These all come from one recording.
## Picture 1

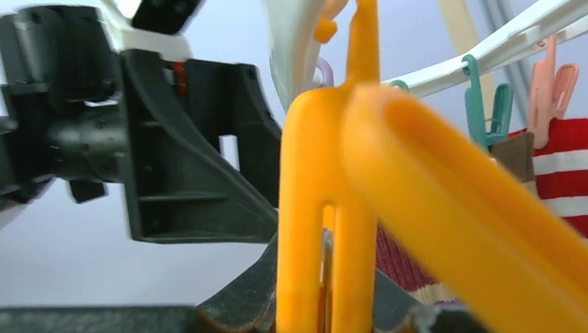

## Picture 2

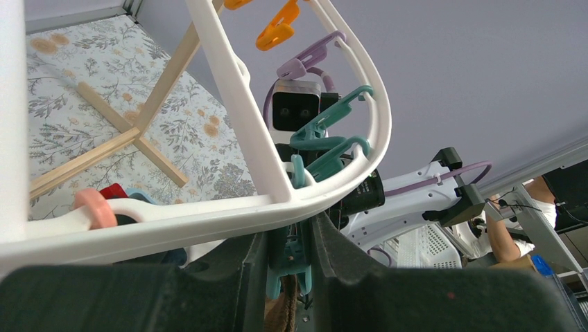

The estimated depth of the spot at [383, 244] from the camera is one thousand ten millimetres.
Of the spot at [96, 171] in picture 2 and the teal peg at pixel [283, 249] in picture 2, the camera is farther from the spot at [96, 171] in picture 2.
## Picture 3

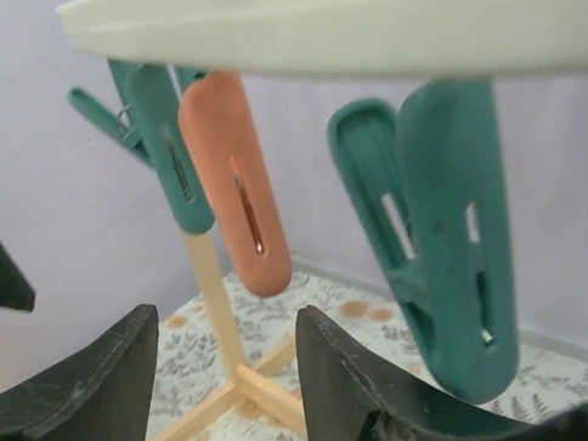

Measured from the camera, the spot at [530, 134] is five hundred thirty-seven millimetres away.
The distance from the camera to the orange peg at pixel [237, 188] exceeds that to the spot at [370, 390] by sixty-seven millimetres.
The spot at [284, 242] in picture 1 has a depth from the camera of sixty-seven millimetres.
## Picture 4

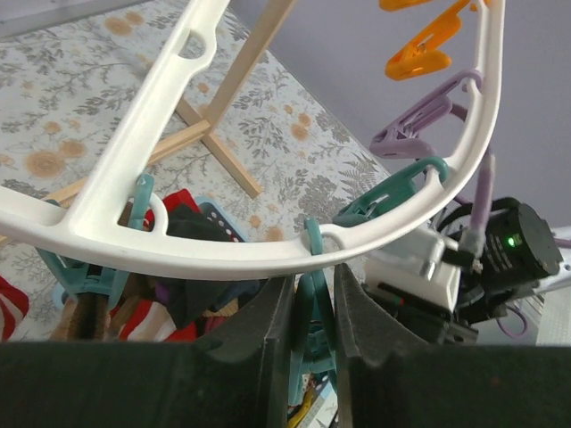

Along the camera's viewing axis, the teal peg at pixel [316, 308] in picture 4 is one hundred twenty-three millimetres out.
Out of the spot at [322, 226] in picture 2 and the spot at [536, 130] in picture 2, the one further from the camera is the spot at [536, 130] in picture 2.
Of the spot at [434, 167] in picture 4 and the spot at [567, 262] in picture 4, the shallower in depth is the spot at [434, 167] in picture 4.
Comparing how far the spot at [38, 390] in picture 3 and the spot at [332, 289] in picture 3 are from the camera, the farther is the spot at [332, 289] in picture 3.
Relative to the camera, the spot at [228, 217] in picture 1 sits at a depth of two hundred three millimetres.
